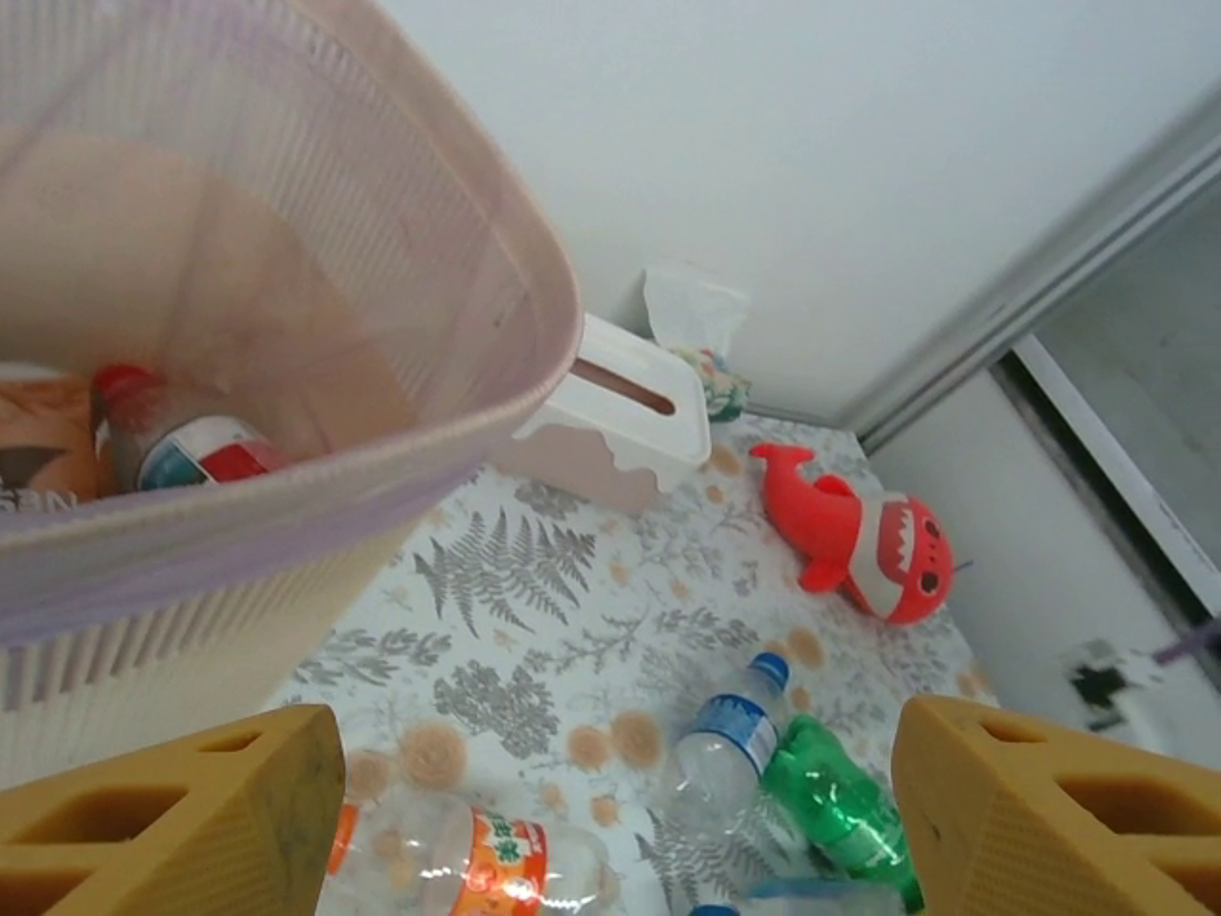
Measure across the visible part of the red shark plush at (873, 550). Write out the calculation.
Actual span ≈ 18.9 cm
Endpoints: (763, 498), (949, 586)
Span in pixels = √((949 - 763)² + (586 - 498)²) = 206 px
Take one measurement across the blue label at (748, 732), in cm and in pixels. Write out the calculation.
Actual span ≈ 5.3 cm
Endpoints: (704, 704), (773, 749)
Span in pixels = √((773 - 704)² + (749 - 704)²) = 82 px
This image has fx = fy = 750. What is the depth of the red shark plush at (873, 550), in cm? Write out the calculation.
Distance = focal length × actual span / span in pixels = 750 × 18.9 / 206 = 68.8 cm
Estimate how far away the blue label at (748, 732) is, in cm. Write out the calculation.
Distance = focal length × actual span / span in pixels = 750 × 5.3 / 82 = 48.5 cm
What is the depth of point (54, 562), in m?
0.122
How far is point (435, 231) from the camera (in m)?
0.285
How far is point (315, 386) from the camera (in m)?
0.350
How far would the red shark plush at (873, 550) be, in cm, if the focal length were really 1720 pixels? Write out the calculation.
Distance = focal length × actual span / span in pixels = 1720 × 18.9 / 206 = 157.8 cm
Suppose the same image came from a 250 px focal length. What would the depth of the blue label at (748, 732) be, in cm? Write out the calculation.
Distance = focal length × actual span / span in pixels = 250 × 5.3 / 82 = 16.2 cm
